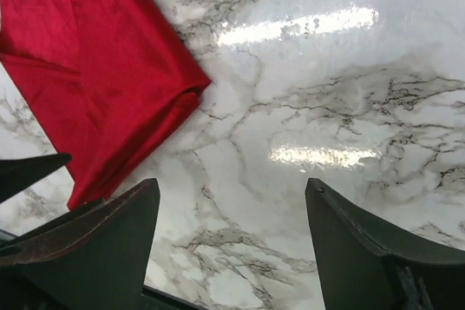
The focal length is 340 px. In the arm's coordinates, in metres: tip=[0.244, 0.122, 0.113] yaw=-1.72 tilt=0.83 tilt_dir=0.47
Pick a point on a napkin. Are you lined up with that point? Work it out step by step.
Napkin: pixel (78, 52)
Spot straight below the gripper: (315, 141)
Offset right in the image ≈ -0.247 m
Offset up in the image ≈ 0.065 m
Image right, in the arm's axes = (cos(yaw), sin(yaw)) = (cos(-1.72), sin(-1.72)) = (-0.149, -0.989)
Image up, in the arm's axes = (-sin(yaw), cos(yaw)) = (0.989, -0.149)
Move = offset right * image right + offset up * image up = -0.247 * (-0.149, -0.989) + 0.065 * (0.989, -0.149) = (0.101, 0.235) m
New position = tip + move = (0.244, 0.122) + (0.101, 0.235) = (0.345, 0.357) m
Distance to move = sqrt(0.101^2 + 0.235^2) = 0.256 m
Lined up (within 0.02 m)? 0.256 >= 0.02, so no
